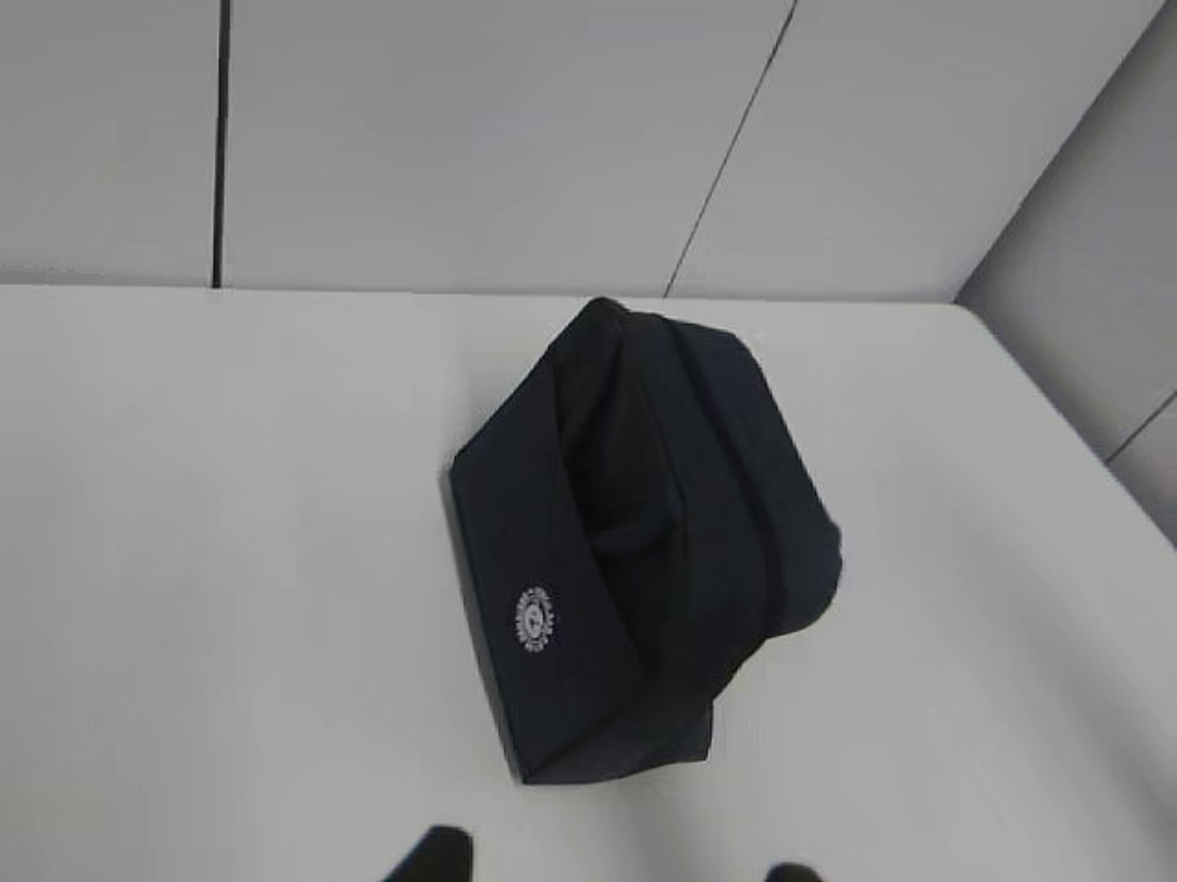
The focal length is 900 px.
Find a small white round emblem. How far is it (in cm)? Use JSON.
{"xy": [537, 620], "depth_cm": 42.9}
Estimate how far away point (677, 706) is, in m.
0.385
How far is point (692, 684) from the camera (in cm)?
37.8
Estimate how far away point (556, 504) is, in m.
0.438
